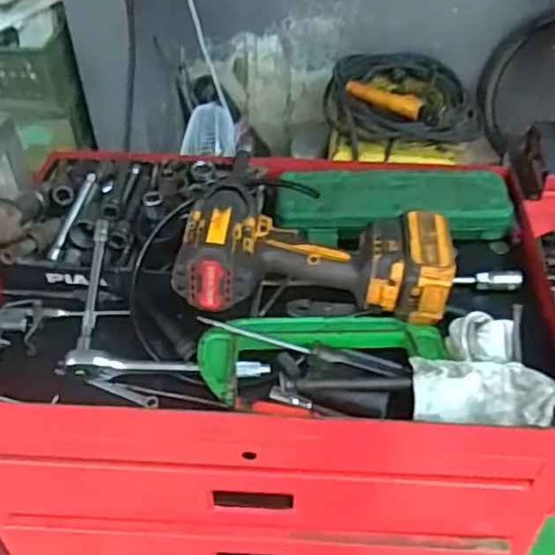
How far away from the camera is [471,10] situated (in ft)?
6.084

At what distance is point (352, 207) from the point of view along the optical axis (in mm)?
788

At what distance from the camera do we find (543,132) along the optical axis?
4.954ft

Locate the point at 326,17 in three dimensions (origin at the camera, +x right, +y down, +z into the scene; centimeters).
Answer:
(14.2, -74.7, 191.1)

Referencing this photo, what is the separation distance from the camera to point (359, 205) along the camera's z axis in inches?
31.04

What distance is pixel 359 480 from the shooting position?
25.54 inches

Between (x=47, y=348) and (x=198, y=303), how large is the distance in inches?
6.66

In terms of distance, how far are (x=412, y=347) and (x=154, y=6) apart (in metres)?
1.328

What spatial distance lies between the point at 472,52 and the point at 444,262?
149.3cm

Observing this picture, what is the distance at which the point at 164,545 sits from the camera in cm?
73.8

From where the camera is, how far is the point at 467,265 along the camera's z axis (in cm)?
81.5

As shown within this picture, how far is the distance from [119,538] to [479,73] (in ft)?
5.566

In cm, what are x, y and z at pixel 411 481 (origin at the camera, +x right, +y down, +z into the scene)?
(13.4, 20.4, 65.3)

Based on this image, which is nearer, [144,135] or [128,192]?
[128,192]

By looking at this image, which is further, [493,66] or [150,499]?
[493,66]

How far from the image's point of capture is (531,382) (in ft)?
1.864

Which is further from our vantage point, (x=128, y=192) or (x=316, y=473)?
(x=128, y=192)

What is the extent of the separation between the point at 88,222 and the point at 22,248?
0.277 feet

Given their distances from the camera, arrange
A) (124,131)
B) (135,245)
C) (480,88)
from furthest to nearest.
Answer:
(480,88) > (124,131) > (135,245)

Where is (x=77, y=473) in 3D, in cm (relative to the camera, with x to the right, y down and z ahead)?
(-20.5, 20.1, 68.6)

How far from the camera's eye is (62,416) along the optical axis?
25.44 inches

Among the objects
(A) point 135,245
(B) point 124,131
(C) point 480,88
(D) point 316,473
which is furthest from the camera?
(C) point 480,88

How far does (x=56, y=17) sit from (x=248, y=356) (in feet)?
4.399
